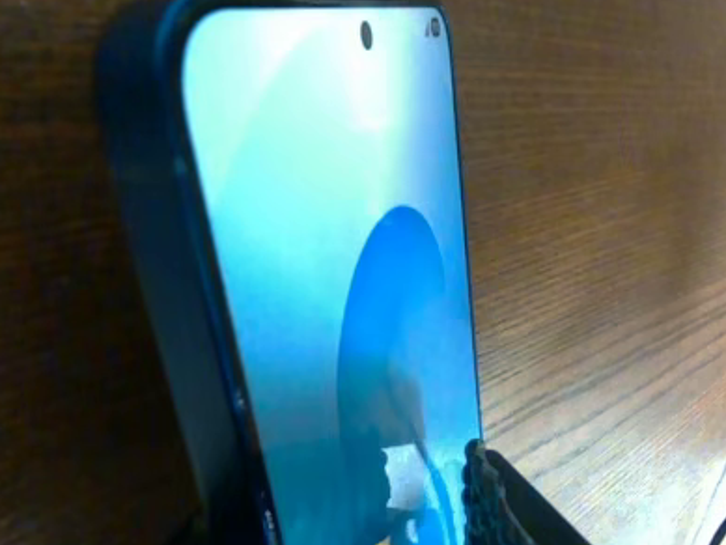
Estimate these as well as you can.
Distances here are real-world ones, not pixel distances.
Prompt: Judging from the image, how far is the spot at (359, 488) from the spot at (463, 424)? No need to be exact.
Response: Approximately 3 centimeters.

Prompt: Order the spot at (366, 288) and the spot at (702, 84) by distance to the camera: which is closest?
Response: The spot at (366, 288).

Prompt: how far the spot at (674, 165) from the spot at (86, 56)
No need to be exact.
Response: Approximately 18 centimeters.

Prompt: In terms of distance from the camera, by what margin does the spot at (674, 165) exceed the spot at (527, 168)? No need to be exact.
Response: Approximately 5 centimeters.

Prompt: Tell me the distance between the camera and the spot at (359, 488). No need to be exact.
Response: Approximately 9 centimeters.

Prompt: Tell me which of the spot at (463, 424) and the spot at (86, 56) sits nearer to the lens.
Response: The spot at (86, 56).

